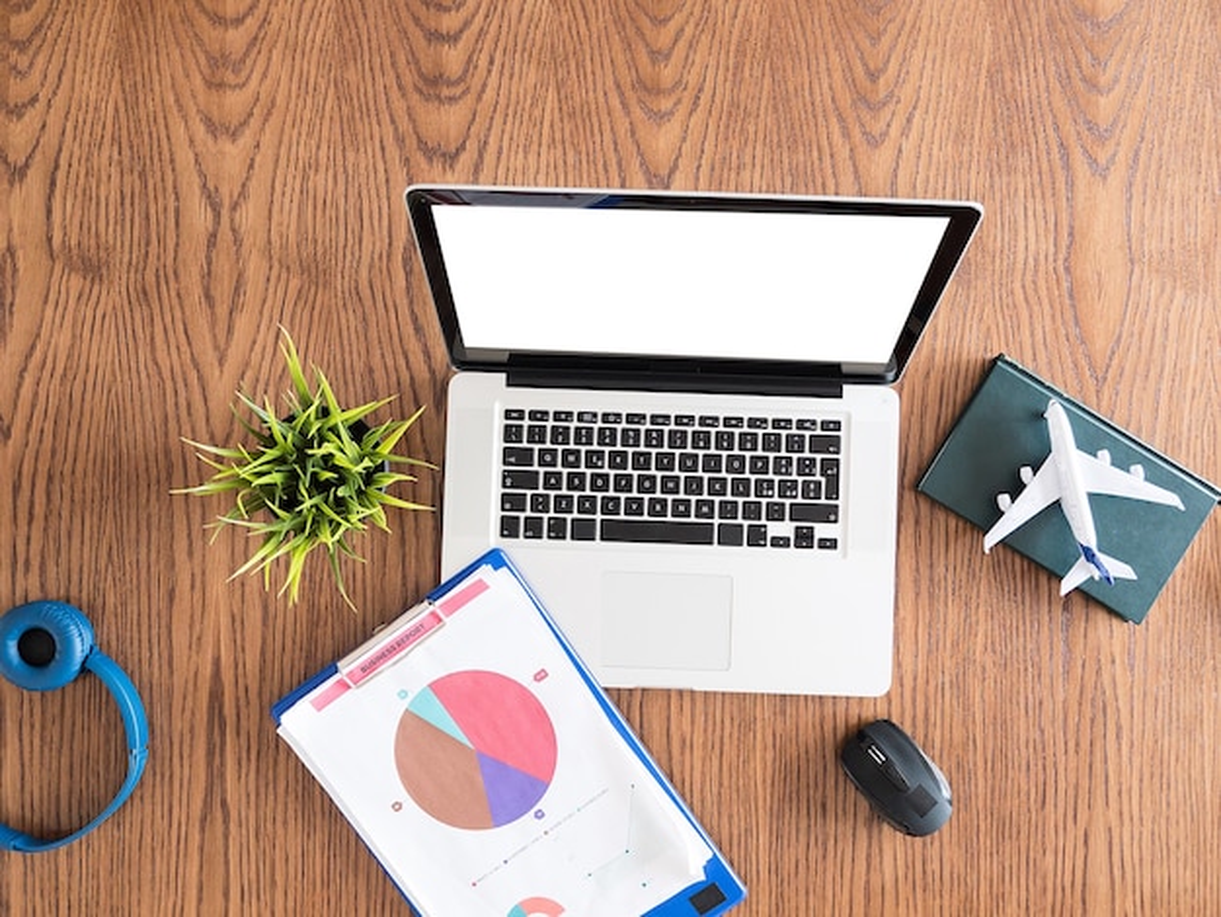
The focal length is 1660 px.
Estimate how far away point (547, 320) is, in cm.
127.8
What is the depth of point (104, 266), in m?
1.351
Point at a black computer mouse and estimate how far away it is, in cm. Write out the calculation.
Position in the image: (898, 777)
Opposite edges: (857, 730), (941, 826)
Apparent span = √((941 - 857)² + (826 - 730)²) = 128 px
Physical span ≈ 9.9 cm
Distance from the camera = focal length × physical span / apparent span = 1660 × 9.9 / 128 = 128.4 cm
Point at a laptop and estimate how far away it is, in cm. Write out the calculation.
Position in the image: (687, 420)
Opposite edges: (531, 190), (870, 693)
Apparent span = √((870 - 531)² + (693 - 190)²) = 607 px
Physical span ≈ 48.4 cm
Distance from the camera = focal length × physical span / apparent span = 1660 × 48.4 / 607 = 132.4 cm
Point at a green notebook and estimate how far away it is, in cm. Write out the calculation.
Position in the image: (1046, 535)
Opposite edges: (956, 422), (1182, 555)
Apparent span = √((1182 - 956)² + (555 - 422)²) = 262 px
Physical span ≈ 21.1 cm
Distance from the camera = focal length × physical span / apparent span = 1660 × 21.1 / 262 = 133.7 cm
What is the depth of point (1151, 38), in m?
1.345
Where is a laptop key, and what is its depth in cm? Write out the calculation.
Position in the image: (658, 531)
Opposite edges: (601, 529), (714, 533)
Apparent span = √((714 - 601)² + (533 - 529)²) = 113 px
Physical span ≈ 9.0 cm
Distance from the camera = focal length × physical span / apparent span = 1660 × 9.0 / 113 = 132.2 cm
